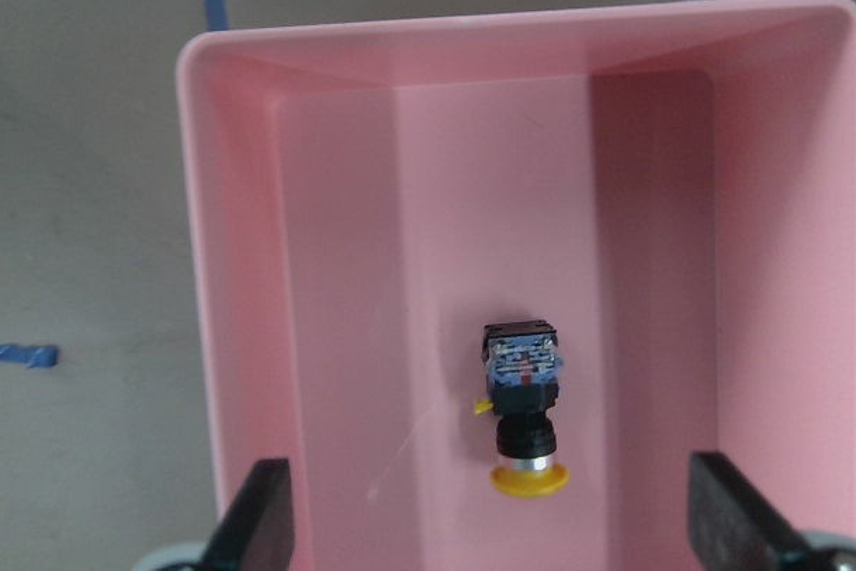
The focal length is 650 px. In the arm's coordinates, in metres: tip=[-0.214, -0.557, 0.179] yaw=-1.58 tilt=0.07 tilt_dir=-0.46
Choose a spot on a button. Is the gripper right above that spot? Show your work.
Button: pixel (527, 409)
Spot straight below the gripper: (453, 335)
Offset right in the image ≈ 0.033 m
Offset up in the image ≈ -0.031 m
Image right, in the arm's axes = (cos(yaw), sin(yaw)) = (cos(-1.58), sin(-1.58)) = (-0.009, -1.000)
Image up, in the arm's axes = (-sin(yaw), cos(yaw)) = (1.000, -0.009)
Move = offset right × image right + offset up × image up = 0.033 × (-0.009, -1.000) + (-0.031) × (1.000, -0.009) = (-0.031, -0.033) m
Target = tip + move = (-0.214, -0.557) + (-0.031, -0.033) = (-0.245, -0.590) m
Distance to move = √((-0.031)² + (-0.033)²) = 0.045 m
Lined up (within 0.02 m)? 0.045 ≥ 0.02, so no
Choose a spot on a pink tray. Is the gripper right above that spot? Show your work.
Pink tray: pixel (238, 246)
Spot straight below the gripper: (453, 335)
Offset right in the image ≈ -0.089 m
Offset up in the image ≈ 0.051 m
Image right, in the arm's axes = (cos(yaw), sin(yaw)) = (cos(-1.58), sin(-1.58)) = (-0.009, -1.000)
Image up, in the arm's axes = (-sin(yaw), cos(yaw)) = (1.000, -0.009)
Move = offset right × image right + offset up × image up = -0.089 × (-0.009, -1.000) + 0.051 × (1.000, -0.009) = (0.052, 0.089) m
Target = tip + move = (-0.214, -0.557) + (0.052, 0.089) = (-0.162, -0.468) m
Distance to move = √(0.052² + 0.089²) = 0.103 m
Lined up (within 0.02 m)? 0.103 ≥ 0.02, so no
